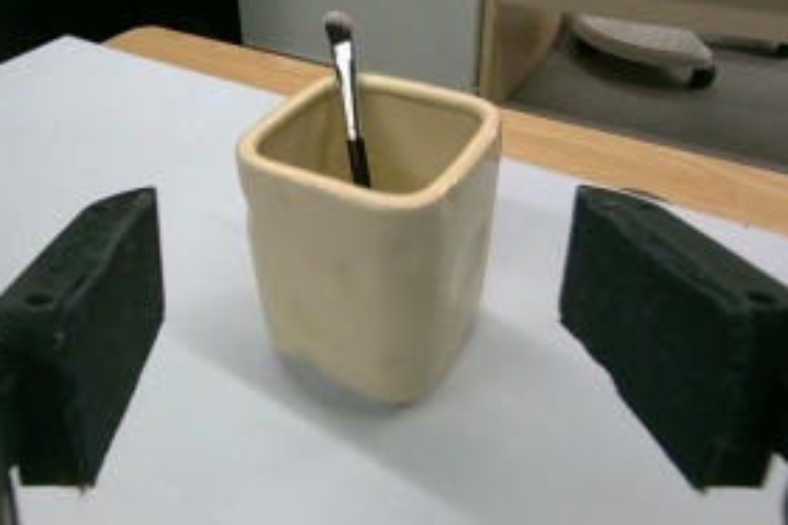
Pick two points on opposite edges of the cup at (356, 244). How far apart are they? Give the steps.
Actual size ≈ 12.7 cm
Edge pixels: (339, 384), (378, 77)
Size in the image = √((378 - 339)² + (384 - 77)²) = 309 px
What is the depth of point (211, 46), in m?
0.63
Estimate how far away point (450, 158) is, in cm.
25.0
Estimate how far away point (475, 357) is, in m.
0.27
